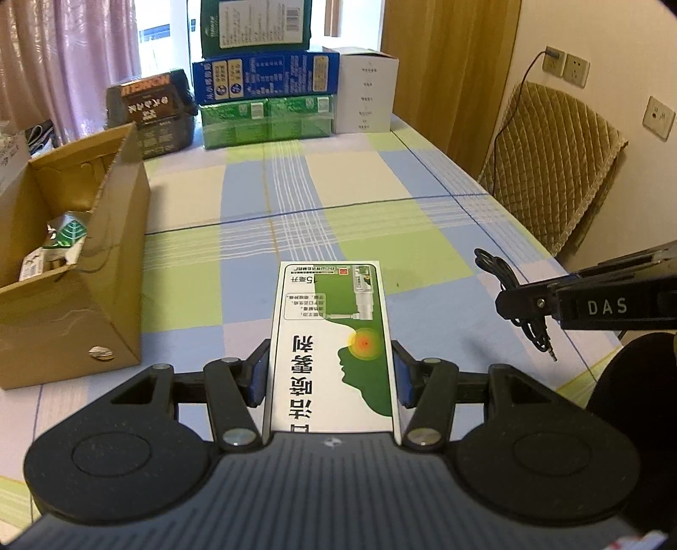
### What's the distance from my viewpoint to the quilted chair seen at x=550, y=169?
It's about 28 in away.

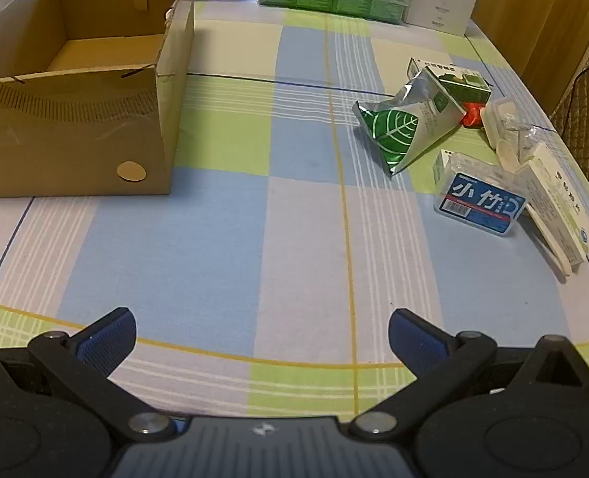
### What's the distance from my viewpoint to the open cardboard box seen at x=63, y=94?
It's about 9 in away.

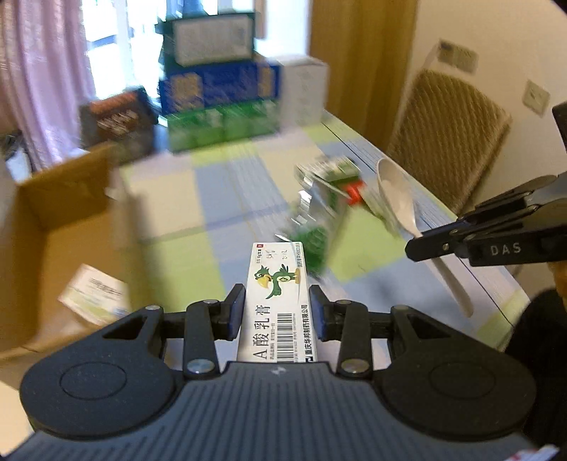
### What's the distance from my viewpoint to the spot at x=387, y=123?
It's about 41 in away.

